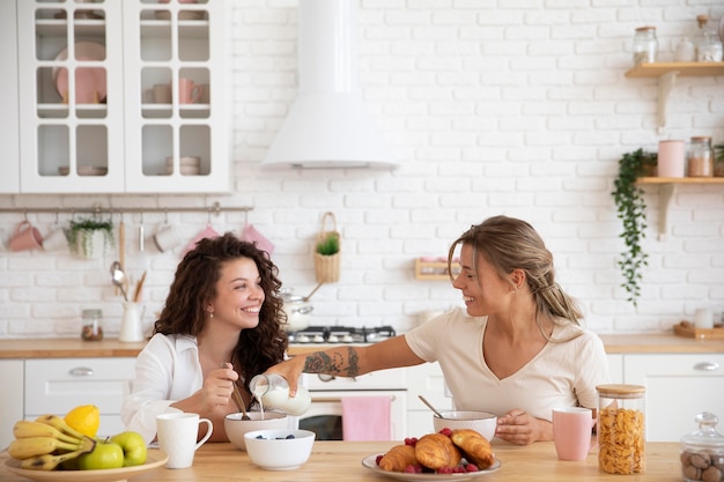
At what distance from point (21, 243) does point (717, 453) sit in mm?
3676

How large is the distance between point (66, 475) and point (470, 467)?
2.53 feet

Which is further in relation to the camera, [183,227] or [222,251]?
[183,227]

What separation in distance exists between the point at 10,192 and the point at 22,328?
0.74 metres

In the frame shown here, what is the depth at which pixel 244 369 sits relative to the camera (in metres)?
2.62

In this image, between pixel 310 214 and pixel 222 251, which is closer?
pixel 222 251

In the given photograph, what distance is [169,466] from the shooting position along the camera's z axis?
1915mm

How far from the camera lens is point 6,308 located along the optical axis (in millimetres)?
4527

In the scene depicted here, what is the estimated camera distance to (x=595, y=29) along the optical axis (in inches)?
179

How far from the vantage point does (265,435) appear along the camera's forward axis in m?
1.94

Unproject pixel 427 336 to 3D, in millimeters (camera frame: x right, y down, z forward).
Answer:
(195, 286, 2660)

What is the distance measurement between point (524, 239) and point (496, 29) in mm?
2334

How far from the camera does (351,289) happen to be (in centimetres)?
458

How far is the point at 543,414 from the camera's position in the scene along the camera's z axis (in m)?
2.40

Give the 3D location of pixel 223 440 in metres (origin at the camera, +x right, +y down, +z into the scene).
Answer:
(-0.35, 0.51, 2.29)

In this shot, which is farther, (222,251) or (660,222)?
(660,222)

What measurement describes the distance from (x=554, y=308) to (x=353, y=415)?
1557 mm

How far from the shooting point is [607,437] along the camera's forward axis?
6.08 ft

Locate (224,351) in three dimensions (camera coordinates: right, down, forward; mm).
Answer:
(-401, 325, 2607)

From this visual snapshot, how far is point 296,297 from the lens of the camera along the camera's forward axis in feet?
13.9

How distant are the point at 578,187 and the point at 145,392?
286 centimetres
